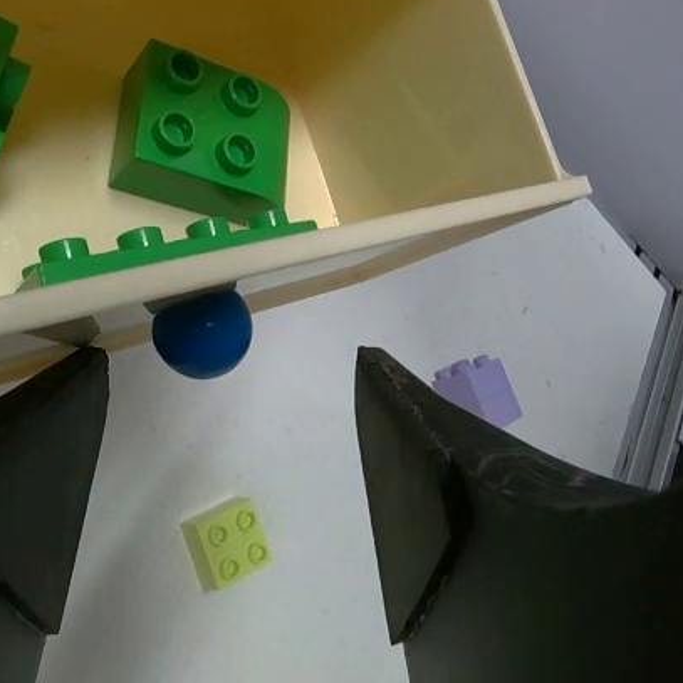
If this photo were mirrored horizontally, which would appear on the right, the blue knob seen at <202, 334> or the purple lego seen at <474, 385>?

The blue knob.

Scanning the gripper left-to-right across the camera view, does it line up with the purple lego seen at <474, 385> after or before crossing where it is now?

After.

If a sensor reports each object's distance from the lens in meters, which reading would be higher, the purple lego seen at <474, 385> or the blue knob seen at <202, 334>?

The purple lego.

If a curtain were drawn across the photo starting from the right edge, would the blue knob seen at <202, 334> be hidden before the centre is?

No.

